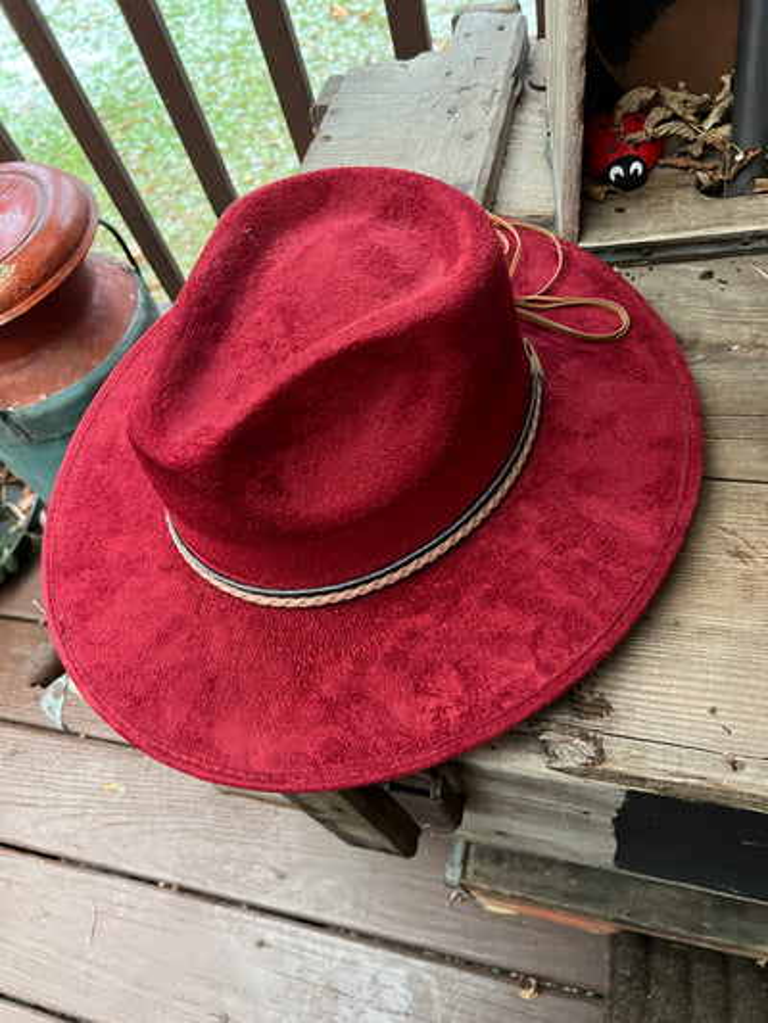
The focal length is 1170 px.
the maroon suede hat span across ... 37.1 centimetres
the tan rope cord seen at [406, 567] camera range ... 64.5 centimetres
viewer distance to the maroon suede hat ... 60.2 centimetres
